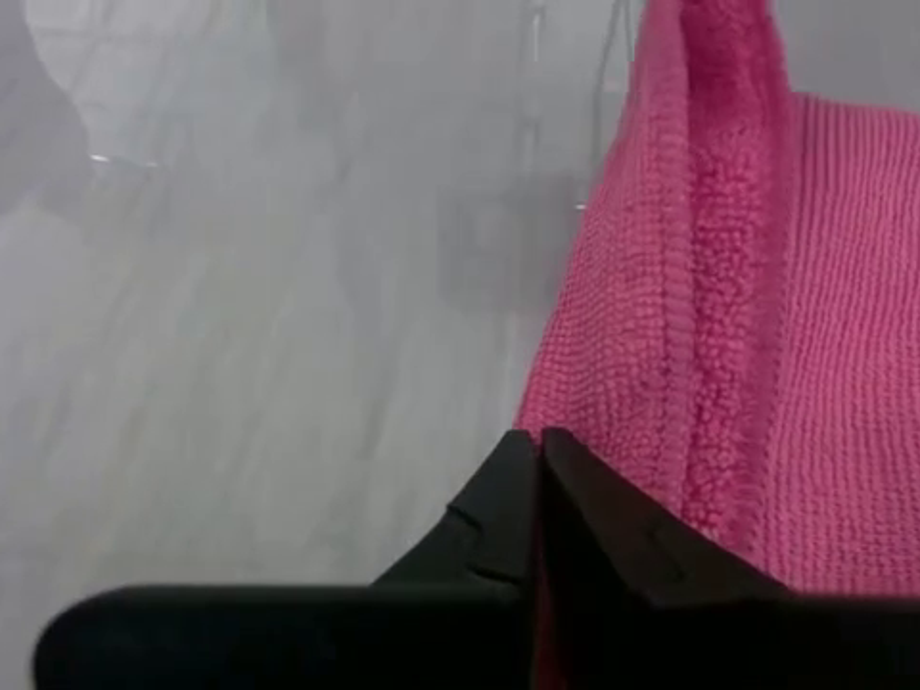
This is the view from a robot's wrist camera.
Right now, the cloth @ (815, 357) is 6.2 cm from the gripper tips.
